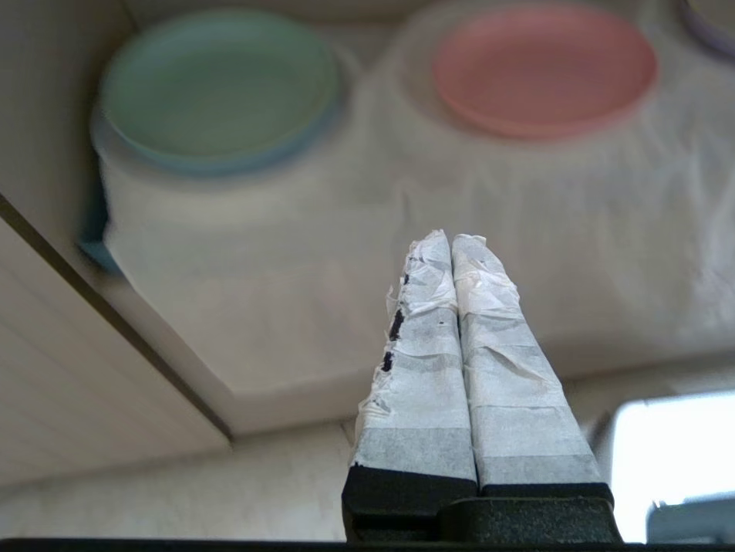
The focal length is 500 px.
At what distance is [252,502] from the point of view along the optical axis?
0.734 metres

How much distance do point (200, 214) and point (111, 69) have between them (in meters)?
0.170

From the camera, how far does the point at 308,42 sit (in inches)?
19.19

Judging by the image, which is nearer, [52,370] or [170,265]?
[170,265]

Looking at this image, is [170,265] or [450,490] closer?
[450,490]

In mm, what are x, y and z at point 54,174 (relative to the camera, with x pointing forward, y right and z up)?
(404, -239, 77)

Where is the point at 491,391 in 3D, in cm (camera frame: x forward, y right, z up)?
(8.2, 2.1, -1.9)

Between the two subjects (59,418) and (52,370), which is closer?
(52,370)

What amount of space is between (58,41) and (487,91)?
371mm

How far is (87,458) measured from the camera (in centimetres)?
71.3

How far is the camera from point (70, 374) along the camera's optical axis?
0.524m

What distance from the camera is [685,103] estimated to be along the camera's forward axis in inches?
16.63

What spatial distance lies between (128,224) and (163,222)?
2.6 centimetres

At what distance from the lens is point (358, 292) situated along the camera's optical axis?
463mm

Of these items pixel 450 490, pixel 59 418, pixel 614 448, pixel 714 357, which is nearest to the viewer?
pixel 450 490

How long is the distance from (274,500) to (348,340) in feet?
1.141

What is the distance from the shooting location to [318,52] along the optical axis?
47.9 cm

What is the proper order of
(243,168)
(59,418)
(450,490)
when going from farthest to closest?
(59,418), (243,168), (450,490)

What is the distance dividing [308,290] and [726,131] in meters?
0.393

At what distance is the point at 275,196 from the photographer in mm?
404

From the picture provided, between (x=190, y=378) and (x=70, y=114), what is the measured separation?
29.3cm

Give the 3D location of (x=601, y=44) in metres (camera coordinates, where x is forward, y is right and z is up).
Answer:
(0.467, 0.225, 0.223)

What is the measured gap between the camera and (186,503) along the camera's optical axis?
2.451 feet
